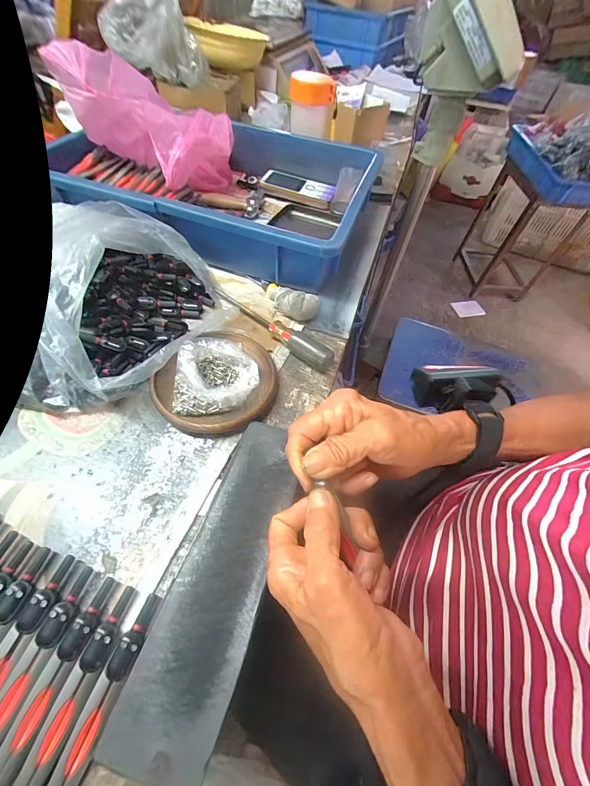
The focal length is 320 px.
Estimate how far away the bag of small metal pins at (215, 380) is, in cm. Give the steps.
Edge pixels: (174, 375), (259, 375)
True size across the view ≈ 8.0 cm
Size in the image = 259 − 174 = 85 px
Distance from the camera = focal length × true size ÷ size in the image = 320 × 8.0 ÷ 85 = 30.1 cm
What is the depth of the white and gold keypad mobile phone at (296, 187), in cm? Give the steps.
Edge pixels: (259, 179), (332, 199)
True size across the view ≈ 12.3 cm
Size in the image = √((332 − 259)² + (199 − 179)²) = 76 px
Distance from the camera = focal length × true size ÷ size in the image = 320 × 12.3 ÷ 76 = 51.8 cm
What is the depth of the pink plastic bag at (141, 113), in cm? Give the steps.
Edge pixels: (38, 52), (230, 159)
True size across the view ≈ 29.8 cm
Size in the image = √((230 − 38)² + (159 − 52)²) = 220 px
Distance from the camera = focal length × true size ÷ size in the image = 320 × 29.8 ÷ 220 = 43.3 cm
